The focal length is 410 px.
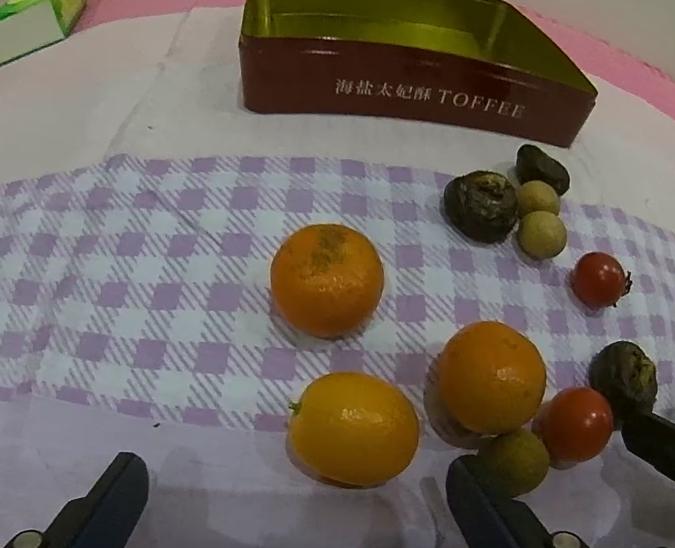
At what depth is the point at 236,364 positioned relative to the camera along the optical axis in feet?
0.479

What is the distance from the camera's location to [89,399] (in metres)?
0.128

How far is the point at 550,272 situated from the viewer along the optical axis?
0.190m

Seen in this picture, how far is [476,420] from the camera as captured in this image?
0.123m

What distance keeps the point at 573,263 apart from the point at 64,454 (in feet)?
0.841

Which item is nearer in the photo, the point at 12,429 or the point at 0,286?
the point at 12,429

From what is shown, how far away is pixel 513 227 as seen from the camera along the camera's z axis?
201 mm

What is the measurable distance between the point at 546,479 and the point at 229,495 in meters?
0.126

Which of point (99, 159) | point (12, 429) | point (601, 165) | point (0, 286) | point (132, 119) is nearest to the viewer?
point (12, 429)

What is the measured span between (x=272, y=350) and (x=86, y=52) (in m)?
0.341

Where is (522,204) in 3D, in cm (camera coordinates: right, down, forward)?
(9.7, -3.9, 19.6)

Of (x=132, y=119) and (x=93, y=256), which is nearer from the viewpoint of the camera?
(x=93, y=256)

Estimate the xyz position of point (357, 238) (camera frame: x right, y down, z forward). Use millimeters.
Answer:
(7, -13, 147)

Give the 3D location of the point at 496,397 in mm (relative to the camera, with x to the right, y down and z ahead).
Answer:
(53, 38, 121)

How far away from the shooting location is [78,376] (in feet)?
0.432

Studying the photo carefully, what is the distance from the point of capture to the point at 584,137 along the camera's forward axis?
0.272 meters

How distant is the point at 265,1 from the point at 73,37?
0.208 m

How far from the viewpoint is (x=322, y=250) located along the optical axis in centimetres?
14.0

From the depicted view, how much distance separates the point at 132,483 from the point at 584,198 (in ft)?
0.919

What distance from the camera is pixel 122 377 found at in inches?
5.35

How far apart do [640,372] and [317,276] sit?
147 mm

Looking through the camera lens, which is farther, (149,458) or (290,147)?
(290,147)

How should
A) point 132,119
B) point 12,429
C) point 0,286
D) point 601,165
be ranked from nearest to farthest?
point 12,429 < point 0,286 < point 132,119 < point 601,165
